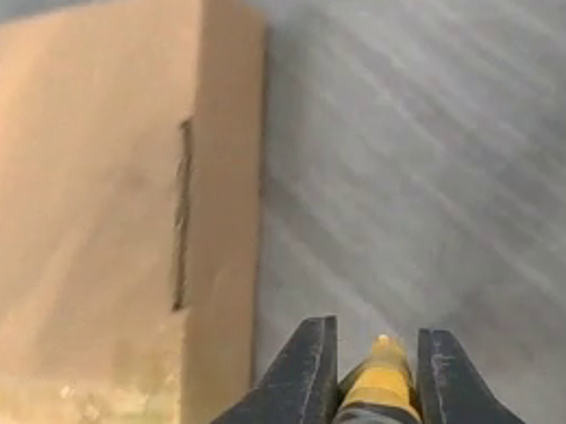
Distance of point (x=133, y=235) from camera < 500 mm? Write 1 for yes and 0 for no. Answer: 1
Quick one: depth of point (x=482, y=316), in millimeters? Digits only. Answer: 209
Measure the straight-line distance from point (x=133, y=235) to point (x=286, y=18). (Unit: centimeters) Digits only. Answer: 8.0
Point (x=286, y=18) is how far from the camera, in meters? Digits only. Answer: 0.257
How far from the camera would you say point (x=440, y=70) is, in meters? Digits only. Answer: 0.227
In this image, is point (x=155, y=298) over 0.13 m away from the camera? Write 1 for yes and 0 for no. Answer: 1
